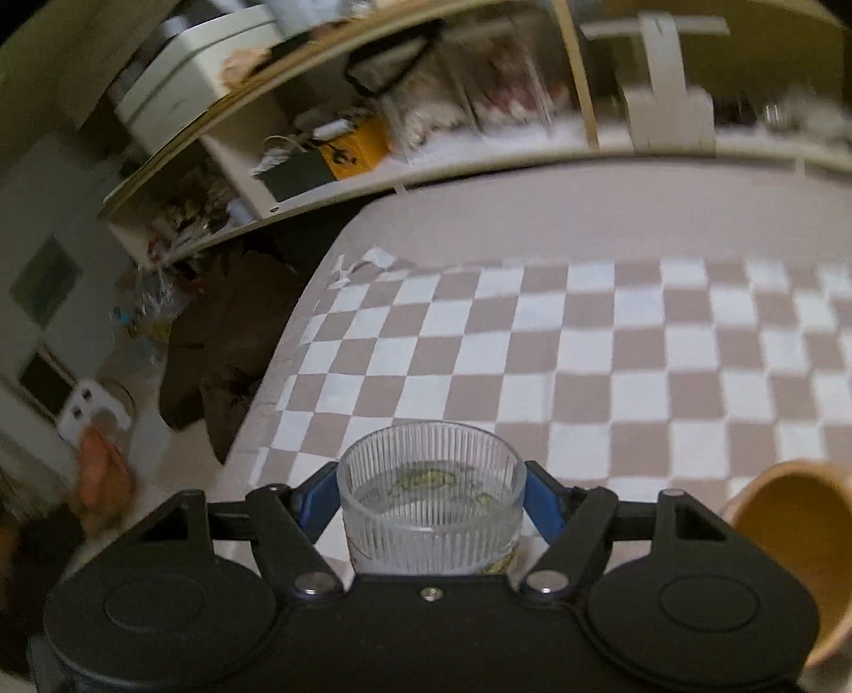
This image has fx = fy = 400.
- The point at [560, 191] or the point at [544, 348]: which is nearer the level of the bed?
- the point at [560, 191]
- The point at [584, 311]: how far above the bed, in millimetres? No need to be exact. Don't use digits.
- fifty-six millimetres
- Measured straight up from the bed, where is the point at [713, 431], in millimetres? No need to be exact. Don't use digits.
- fifty-seven millimetres
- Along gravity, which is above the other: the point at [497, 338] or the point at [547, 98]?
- the point at [547, 98]
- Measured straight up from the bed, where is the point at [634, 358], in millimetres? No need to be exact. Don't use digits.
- fifty-six millimetres
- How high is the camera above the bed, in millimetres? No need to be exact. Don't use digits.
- three hundred millimetres
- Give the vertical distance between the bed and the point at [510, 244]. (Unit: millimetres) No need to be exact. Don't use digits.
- zero millimetres
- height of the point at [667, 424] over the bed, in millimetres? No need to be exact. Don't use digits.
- fifty-seven millimetres
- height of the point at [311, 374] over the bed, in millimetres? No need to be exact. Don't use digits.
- sixty-one millimetres
